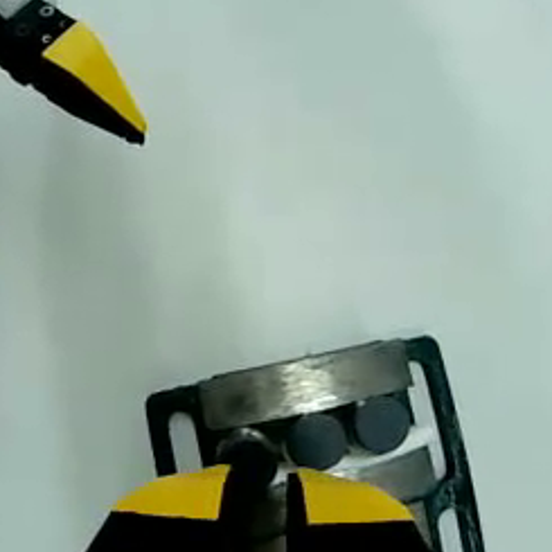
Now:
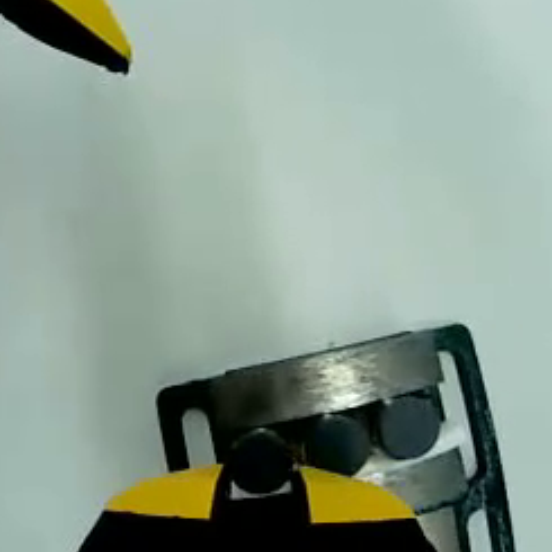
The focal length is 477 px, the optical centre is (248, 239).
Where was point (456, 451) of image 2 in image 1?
[425, 450]
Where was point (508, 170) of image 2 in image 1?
[473, 192]
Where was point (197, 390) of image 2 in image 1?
[184, 395]
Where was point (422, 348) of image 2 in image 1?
[393, 354]
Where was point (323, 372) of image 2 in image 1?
[302, 377]
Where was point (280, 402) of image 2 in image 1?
[263, 403]
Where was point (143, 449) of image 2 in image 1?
[130, 450]
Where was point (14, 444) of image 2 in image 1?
[5, 448]
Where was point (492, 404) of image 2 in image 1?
[458, 410]
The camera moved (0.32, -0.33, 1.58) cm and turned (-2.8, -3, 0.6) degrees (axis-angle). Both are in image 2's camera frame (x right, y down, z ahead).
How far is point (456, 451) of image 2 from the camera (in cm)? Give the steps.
In image 1: (425, 450)
Lens distortion: too large to triangulate
Estimated depth ≈ 14.1 cm
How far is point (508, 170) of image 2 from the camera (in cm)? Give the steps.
In image 1: (473, 192)
Lens distortion: too large to triangulate
Estimated depth ≈ 22.0 cm
